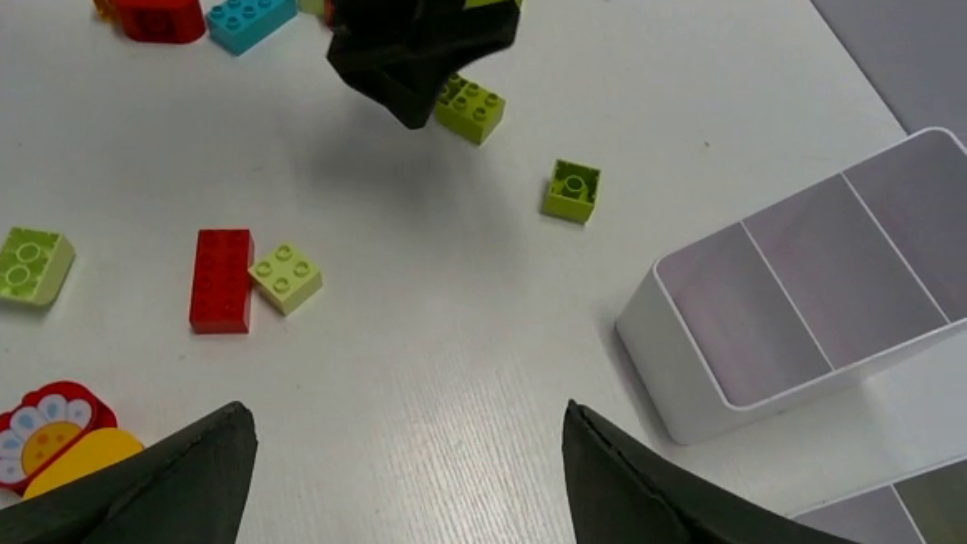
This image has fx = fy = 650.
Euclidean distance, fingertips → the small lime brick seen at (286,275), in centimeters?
about 26.7cm

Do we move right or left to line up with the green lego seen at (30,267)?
left

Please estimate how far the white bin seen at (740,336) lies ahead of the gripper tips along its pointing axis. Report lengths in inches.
about 6.3in

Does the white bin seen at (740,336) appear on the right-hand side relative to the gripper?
yes

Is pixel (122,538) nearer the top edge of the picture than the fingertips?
no

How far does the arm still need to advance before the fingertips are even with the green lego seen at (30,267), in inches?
about 7.8in

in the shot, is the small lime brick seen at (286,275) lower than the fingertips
no

